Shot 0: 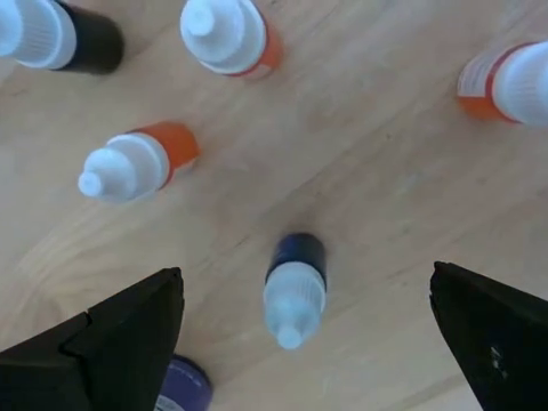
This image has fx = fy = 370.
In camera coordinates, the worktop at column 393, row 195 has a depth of 12 cm.
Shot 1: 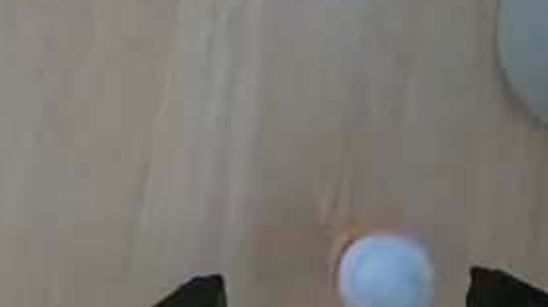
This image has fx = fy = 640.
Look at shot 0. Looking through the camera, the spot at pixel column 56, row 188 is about 14 cm away.
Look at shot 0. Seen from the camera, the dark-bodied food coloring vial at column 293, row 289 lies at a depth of 10 cm.
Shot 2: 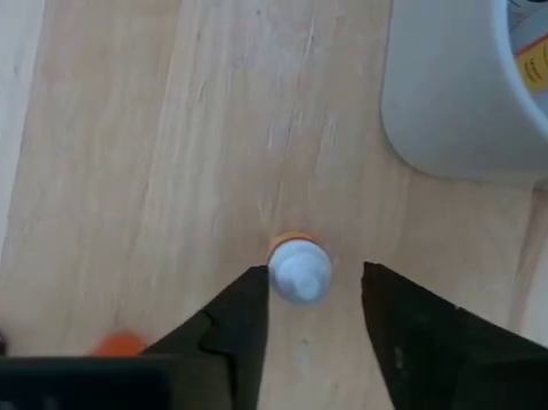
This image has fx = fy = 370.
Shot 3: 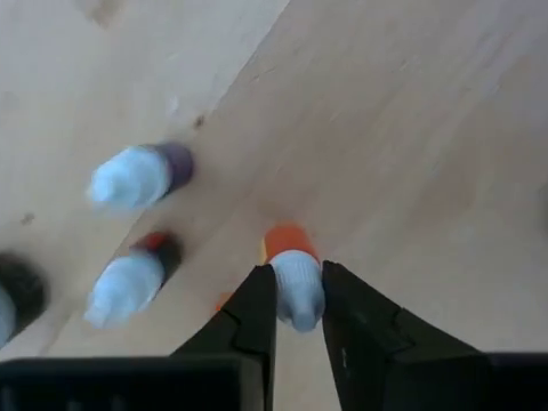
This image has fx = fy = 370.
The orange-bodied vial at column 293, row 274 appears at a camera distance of 10 cm.
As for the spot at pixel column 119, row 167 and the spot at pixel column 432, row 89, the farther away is the spot at pixel column 432, row 89.
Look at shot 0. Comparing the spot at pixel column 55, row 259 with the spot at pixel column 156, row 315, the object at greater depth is the spot at pixel column 55, row 259.
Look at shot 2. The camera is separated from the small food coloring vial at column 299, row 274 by 9 cm.
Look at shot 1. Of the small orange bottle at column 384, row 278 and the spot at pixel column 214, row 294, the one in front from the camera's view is the spot at pixel column 214, row 294.
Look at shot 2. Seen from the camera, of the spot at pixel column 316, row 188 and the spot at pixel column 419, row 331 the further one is the spot at pixel column 316, row 188.
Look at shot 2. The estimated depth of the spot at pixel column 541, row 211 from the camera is 14 cm.
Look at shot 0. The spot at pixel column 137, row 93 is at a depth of 13 cm.
